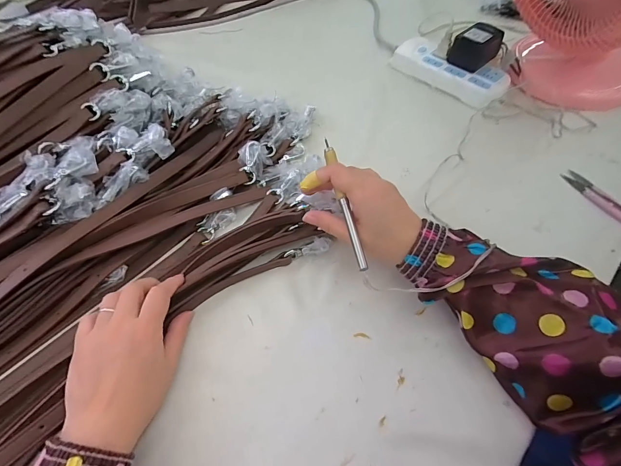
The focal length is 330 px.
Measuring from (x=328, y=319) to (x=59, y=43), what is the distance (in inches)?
19.08

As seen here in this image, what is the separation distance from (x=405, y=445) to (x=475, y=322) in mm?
118

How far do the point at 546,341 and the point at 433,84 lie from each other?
428 millimetres

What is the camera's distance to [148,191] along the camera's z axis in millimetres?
383

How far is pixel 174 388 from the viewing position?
28.8cm

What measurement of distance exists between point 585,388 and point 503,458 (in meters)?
0.082

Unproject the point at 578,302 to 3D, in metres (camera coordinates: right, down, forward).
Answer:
(0.217, 0.056, 0.265)

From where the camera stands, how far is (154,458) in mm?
263

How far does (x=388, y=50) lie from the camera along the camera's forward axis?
596 millimetres

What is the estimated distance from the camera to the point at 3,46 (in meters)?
0.407

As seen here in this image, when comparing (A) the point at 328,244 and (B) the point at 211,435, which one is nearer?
(B) the point at 211,435

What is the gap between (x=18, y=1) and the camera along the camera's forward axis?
2.051 feet

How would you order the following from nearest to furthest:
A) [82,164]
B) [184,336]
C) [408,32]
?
[184,336], [82,164], [408,32]

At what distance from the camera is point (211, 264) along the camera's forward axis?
34.8cm

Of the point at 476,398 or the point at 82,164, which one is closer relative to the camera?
the point at 476,398

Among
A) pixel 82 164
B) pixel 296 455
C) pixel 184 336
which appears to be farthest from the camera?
pixel 82 164

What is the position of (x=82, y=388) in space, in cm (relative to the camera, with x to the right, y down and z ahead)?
(-17.7, 12.1, 25.3)

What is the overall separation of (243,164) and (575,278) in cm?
36.6

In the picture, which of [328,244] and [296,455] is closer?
[296,455]

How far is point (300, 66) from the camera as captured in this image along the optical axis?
2.026 feet

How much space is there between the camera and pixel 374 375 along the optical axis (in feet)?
0.988

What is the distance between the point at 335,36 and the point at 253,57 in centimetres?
16.6

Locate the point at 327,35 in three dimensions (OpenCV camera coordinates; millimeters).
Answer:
(33, -391, 645)
